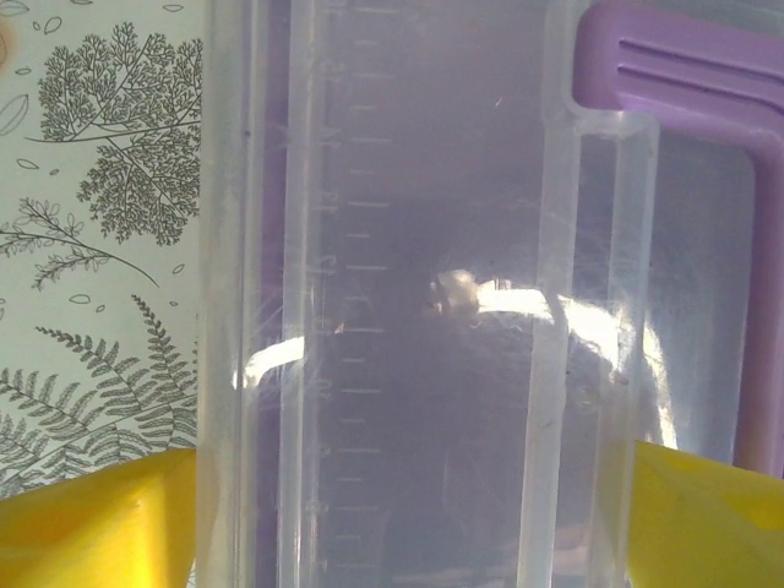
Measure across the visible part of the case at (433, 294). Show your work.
Physical span ≈ 23.9 cm
Endpoints: (202, 292), (748, 297)
Apparent span = √((748 − 202)² + (297 − 292)²) = 546 px
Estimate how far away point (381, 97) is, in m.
0.183
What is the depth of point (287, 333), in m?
0.177
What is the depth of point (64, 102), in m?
0.195
